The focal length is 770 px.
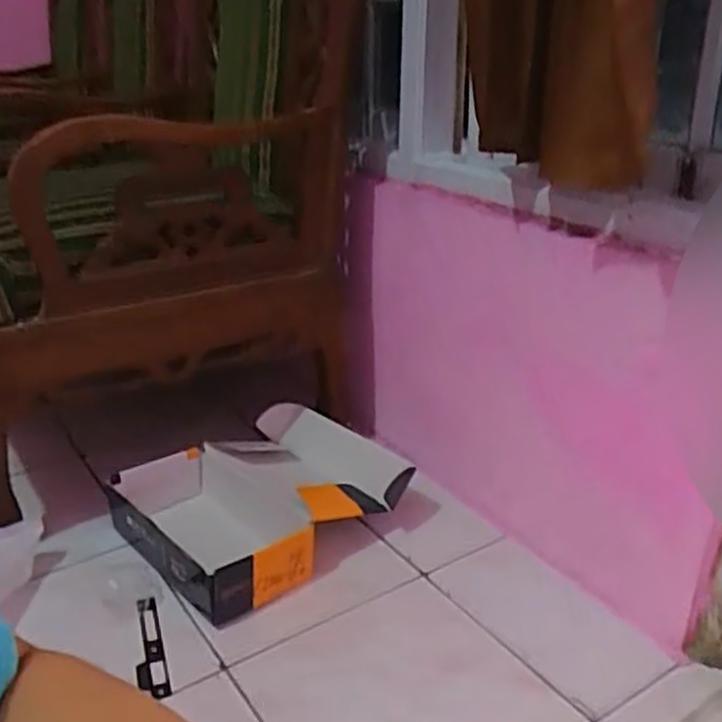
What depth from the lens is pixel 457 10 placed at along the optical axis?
1.15 meters

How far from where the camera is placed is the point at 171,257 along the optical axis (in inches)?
43.97

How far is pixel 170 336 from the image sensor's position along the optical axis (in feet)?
3.71

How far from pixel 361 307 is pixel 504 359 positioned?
0.855 ft

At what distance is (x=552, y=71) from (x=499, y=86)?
6.0 centimetres

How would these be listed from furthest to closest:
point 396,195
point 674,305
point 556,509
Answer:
point 396,195, point 556,509, point 674,305

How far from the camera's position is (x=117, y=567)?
103.4cm

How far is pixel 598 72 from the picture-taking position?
2.541 ft

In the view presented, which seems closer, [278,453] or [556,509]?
[556,509]

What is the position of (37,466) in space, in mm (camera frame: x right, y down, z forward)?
(-579, 189, 1374)

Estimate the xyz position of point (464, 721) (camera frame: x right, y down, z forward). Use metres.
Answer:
(0.116, 0.404, 0.860)

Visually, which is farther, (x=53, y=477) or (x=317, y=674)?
(x=53, y=477)

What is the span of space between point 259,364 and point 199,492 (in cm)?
22.9

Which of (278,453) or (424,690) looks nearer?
(424,690)

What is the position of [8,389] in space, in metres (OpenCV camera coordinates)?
(-0.494, 0.041, 1.076)

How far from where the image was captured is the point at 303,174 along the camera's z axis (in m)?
1.12

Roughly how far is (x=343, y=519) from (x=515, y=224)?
0.48 meters

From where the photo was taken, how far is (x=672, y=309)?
890mm

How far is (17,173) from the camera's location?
107.2 cm

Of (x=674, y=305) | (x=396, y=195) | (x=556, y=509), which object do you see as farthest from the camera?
(x=396, y=195)

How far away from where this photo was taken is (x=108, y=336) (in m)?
1.09

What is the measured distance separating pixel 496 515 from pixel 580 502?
201 mm

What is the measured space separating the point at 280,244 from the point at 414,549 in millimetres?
498
